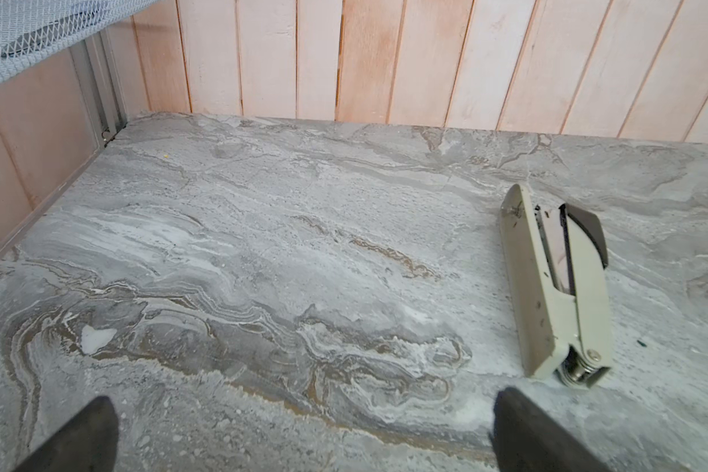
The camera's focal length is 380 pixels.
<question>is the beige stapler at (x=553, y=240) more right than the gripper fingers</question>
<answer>Yes</answer>
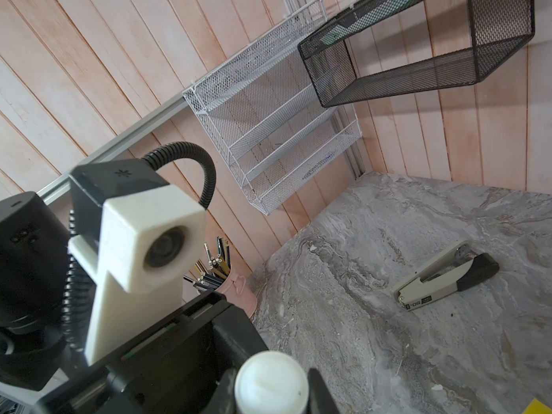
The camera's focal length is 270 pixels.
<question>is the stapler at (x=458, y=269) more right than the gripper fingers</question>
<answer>Yes</answer>
